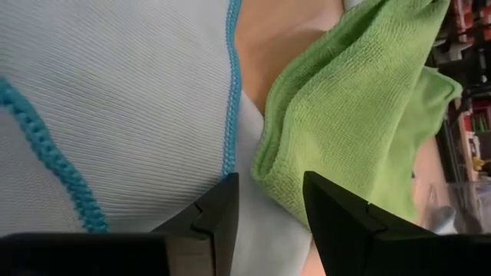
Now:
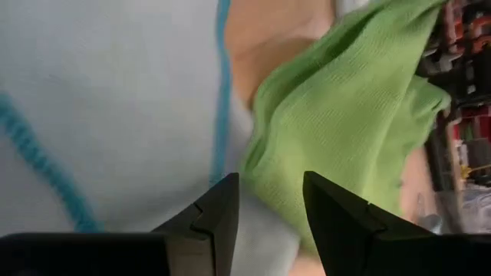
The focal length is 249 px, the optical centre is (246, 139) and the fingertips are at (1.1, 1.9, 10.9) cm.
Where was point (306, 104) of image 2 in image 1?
[320, 96]
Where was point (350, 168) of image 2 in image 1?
[366, 158]
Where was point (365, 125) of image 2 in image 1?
[381, 114]
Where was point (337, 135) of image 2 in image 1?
[352, 127]
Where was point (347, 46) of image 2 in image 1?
[361, 34]
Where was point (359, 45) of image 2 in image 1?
[372, 33]
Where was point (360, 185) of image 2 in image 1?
[372, 178]
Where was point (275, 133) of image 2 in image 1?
[287, 130]
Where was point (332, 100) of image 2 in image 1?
[346, 89]
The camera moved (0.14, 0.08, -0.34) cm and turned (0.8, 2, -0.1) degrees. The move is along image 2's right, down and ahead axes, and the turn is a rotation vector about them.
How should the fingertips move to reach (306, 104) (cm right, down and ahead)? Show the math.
In image 1: (320, 96)
Lens distortion: small
With the camera's turn undone = (320, 96) rotated by (-0.8, -2, 0.1) degrees = (311, 100)
Disparity in x = 311 - 306 = 5 px, too small to triangulate
Depth by eye ≈ 14.5 cm
Right of the camera = (x - centre x) · depth / focal length = (306 - 246) · 14.5 / 249 = 3.5 cm
Down from the camera = (y - centre y) · depth / focal length = (104 - 139) · 14.5 / 249 = -2.0 cm
Offset = (right, down, depth) - fingertips = (3.5, -2.0, 14.5) - (1.1, 1.9, 10.9) = (2.4, -3.9, 3.6) cm
Between the fingers? no
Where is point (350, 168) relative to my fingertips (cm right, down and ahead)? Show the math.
In image 1: (366, 158)
Lens distortion: small
With the camera's turn undone = (366, 158) rotated by (-0.8, -2, 0.1) degrees = (356, 161)
Disparity in y = 161 - 168 = -7 px, too small to triangulate
Depth by eye ≈ 15.7 cm
Right of the camera = (x - centre x) · depth / focal length = (350 - 246) · 15.7 / 249 = 6.6 cm
Down from the camera = (y - centre y) · depth / focal length = (168 - 139) · 15.7 / 249 = 1.8 cm
Offset = (right, down, depth) - fingertips = (6.6, 1.8, 15.7) - (1.1, 1.9, 10.9) = (5.5, -0.1, 4.8) cm
Between the fingers? no
